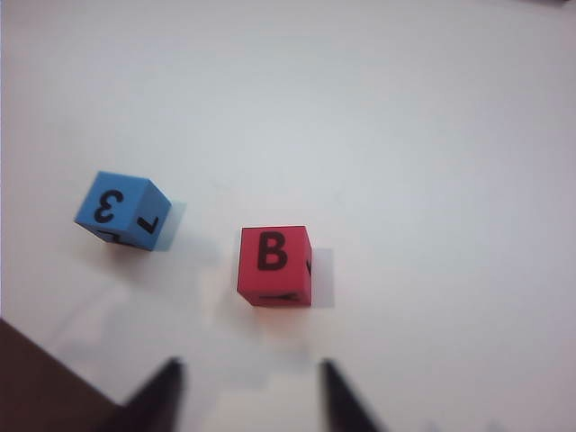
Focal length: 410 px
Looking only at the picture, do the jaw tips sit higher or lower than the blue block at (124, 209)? lower
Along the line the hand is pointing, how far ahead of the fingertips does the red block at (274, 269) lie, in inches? 6.9 in
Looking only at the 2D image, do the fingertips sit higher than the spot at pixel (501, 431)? yes
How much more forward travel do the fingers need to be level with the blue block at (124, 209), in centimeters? 23.3 cm
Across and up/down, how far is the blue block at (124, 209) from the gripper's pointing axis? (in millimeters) left: 138 mm, then down: 95 mm
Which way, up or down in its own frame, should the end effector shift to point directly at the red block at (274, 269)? down
